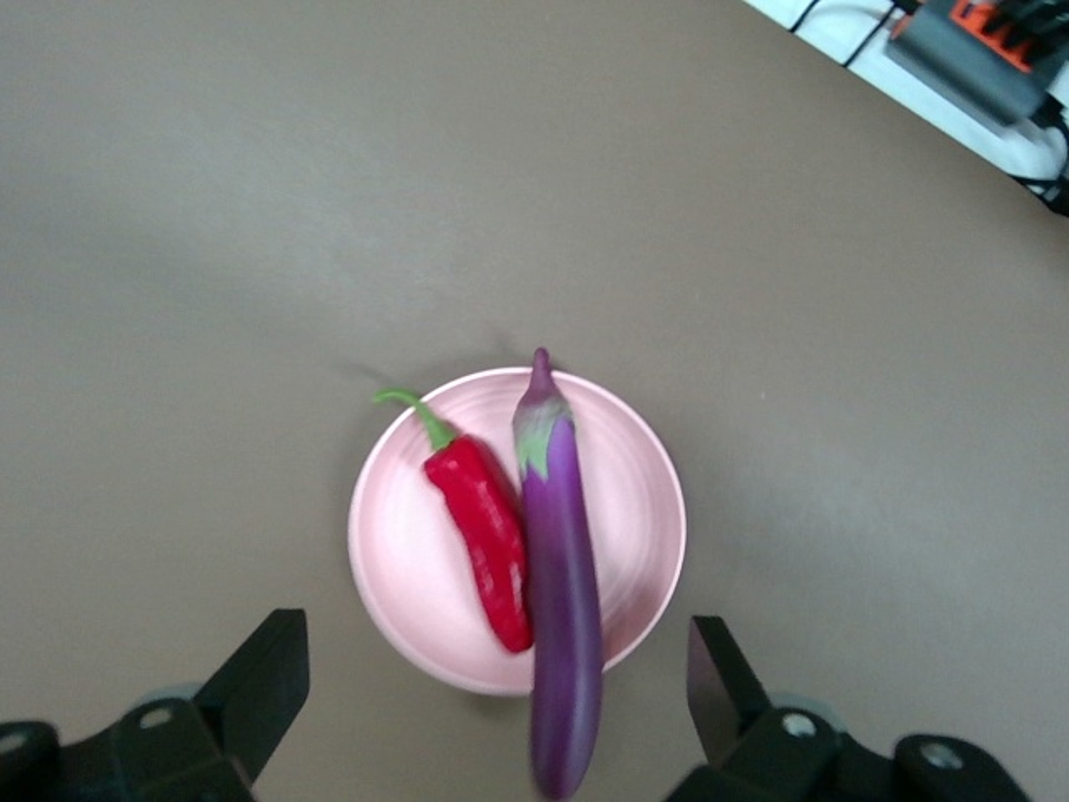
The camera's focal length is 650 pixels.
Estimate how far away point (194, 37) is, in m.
0.372
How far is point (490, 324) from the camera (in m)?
0.397
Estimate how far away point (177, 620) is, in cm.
40.2
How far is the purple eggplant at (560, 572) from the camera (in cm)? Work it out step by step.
Actual span ≈ 3.5 cm
Edge pixels: (529, 574), (593, 571)
Span in pixels = √((593 - 529)² + (574 - 571)²) = 64 px
Depth = focal length · actual span / span in pixels = 650 · 3.5 / 64 = 35.5 cm
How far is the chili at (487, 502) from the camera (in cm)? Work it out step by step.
Actual span ≈ 3.7 cm
Edge pixels: (453, 520), (511, 490)
Span in pixels = √((511 - 453)² + (520 - 490)²) = 65 px
Depth = focal length · actual span / span in pixels = 650 · 3.7 / 65 = 37.0 cm
